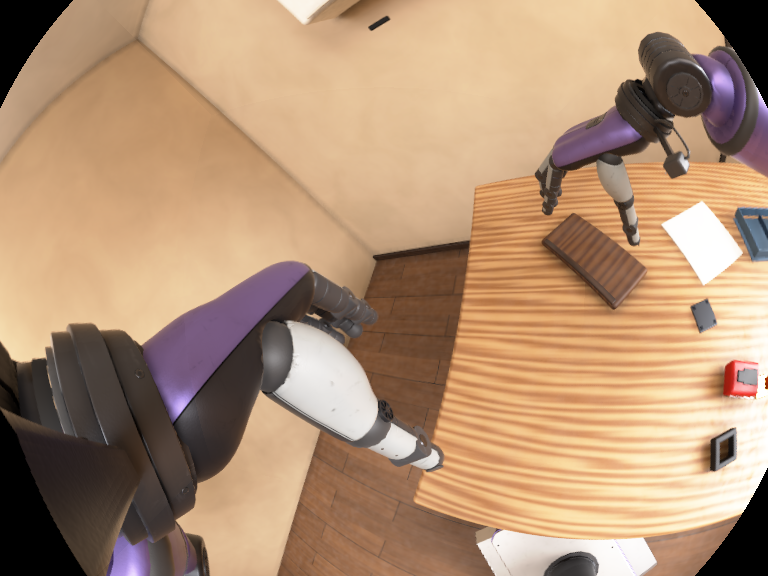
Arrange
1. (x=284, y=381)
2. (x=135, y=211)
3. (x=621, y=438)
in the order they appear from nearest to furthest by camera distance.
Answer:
(x=284, y=381) → (x=621, y=438) → (x=135, y=211)

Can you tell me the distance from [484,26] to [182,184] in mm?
1507

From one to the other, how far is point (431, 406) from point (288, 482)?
3.705 feet

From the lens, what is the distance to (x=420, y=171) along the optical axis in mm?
1235

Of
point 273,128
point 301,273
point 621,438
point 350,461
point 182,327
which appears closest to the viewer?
point 182,327

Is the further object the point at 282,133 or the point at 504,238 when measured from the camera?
the point at 282,133

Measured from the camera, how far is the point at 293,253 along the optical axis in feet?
4.983

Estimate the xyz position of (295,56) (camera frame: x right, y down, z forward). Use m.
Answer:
(-0.392, -1.026, 0.752)

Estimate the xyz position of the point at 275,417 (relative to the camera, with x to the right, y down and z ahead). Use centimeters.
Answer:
(-65.9, 78.7, 131.8)

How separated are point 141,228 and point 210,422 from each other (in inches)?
52.96

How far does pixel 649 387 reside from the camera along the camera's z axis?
0.245 meters

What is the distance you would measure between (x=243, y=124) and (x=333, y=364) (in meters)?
1.653

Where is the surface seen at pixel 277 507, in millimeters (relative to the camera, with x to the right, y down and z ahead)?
(-726, 1496, 1176)

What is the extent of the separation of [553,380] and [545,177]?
389 mm

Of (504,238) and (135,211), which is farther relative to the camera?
(135,211)

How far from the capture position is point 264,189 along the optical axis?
1.351 m

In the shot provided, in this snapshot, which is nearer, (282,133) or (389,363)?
(282,133)

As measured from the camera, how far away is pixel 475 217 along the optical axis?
2.266ft

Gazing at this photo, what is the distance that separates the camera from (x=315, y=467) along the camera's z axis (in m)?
1.413

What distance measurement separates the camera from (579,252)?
1.432 feet

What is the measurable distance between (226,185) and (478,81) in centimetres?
134.0

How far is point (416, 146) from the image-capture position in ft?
3.613

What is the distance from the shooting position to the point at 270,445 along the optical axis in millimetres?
1255
